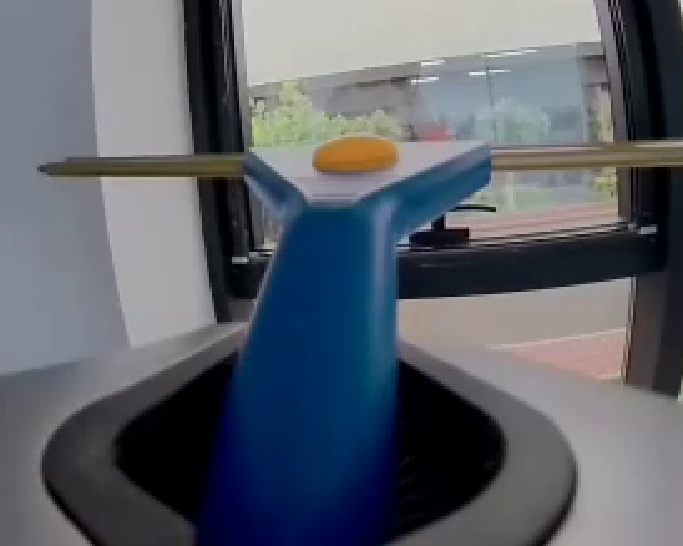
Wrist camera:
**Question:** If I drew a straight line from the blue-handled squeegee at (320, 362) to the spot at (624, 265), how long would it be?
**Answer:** roughly 758 mm

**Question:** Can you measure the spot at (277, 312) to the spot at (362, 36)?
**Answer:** roughly 733 mm

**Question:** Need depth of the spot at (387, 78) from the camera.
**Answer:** roughly 668 mm

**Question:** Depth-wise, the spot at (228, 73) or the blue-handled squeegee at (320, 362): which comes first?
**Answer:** the blue-handled squeegee at (320, 362)

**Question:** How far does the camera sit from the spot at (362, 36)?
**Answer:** roughly 645 mm

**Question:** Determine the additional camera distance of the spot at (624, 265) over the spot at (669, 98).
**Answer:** roughly 143 mm

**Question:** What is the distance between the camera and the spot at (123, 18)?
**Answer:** roughly 446 mm

